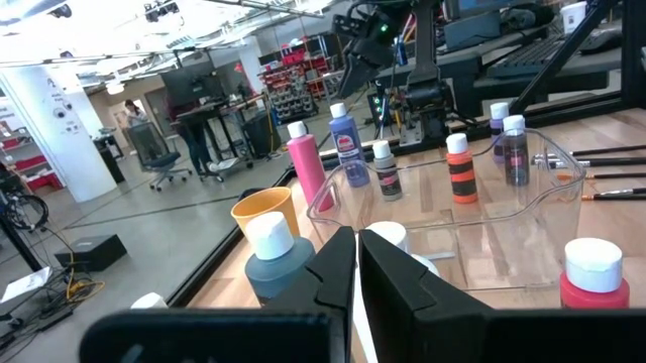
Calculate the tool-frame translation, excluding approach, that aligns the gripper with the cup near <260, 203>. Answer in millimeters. left: 101mm and down: 123mm
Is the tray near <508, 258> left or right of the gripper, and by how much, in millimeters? right: 145mm
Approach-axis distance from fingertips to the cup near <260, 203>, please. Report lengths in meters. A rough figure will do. 0.32m
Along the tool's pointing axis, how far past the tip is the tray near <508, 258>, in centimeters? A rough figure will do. 14cm
